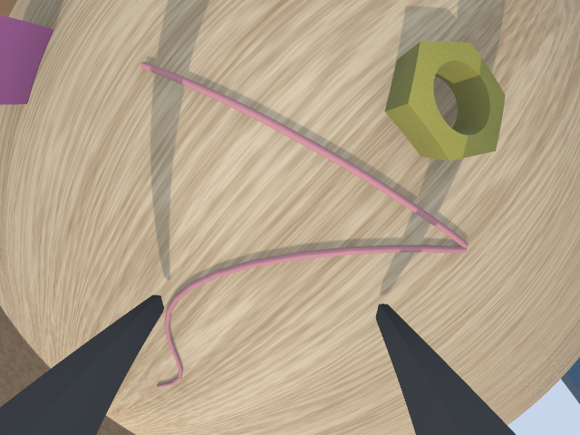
The three-part move needed to put the fingertips on the nut is 77 mm right, 91 mm up and 7 mm back.
Measured left/right from the fingertips, the spot at [273, 287] sits 3 mm right.
Moving straight along its axis, the tool tip reaches the level of the spot at [258, 183] after 6 mm.
The off-center distance of the spot at [111, 257] from the gripper centerline is 84 mm left.
